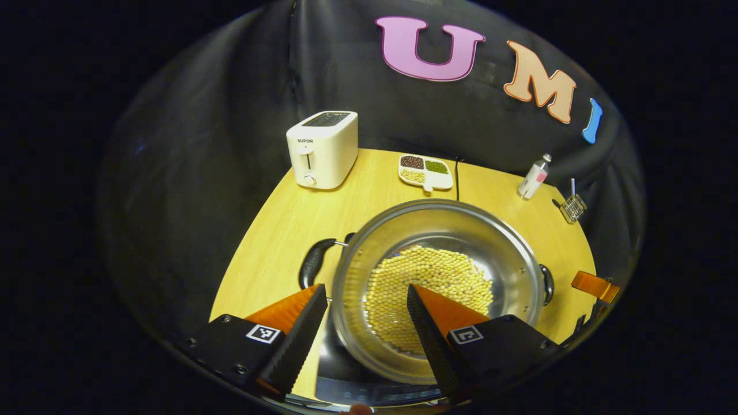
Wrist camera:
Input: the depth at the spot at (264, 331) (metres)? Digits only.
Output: 0.06
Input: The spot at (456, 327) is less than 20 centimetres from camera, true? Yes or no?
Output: Yes.
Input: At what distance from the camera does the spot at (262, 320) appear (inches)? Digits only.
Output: 3
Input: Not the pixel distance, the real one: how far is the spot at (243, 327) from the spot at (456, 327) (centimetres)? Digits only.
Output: 11
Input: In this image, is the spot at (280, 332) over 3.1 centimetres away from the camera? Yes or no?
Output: Yes.
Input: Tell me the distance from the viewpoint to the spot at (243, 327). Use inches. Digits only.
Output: 2
